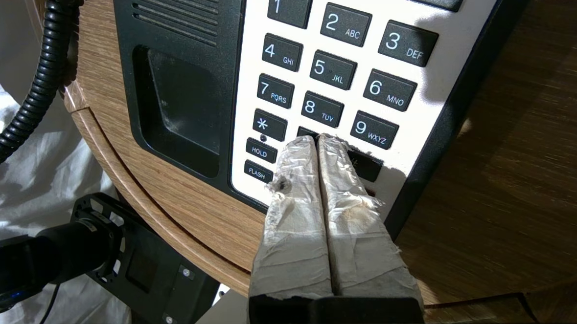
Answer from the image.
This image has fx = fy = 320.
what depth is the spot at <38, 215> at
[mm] 583
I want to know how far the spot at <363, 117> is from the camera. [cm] 11.2
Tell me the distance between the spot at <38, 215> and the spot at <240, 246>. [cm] 56.5
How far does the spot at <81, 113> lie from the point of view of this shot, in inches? 9.7
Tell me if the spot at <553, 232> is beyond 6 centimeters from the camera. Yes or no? Yes.
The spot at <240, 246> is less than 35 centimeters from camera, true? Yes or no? Yes.
